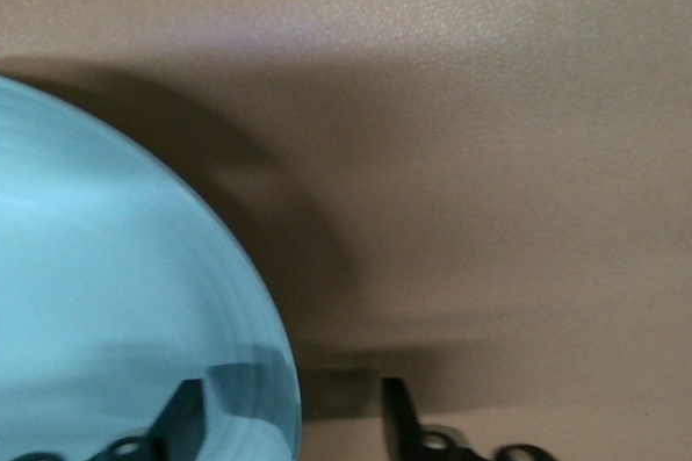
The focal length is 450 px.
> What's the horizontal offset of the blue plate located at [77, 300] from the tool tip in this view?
Left 2.8 inches.
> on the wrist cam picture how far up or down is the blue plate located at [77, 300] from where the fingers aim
Up 1.5 inches.
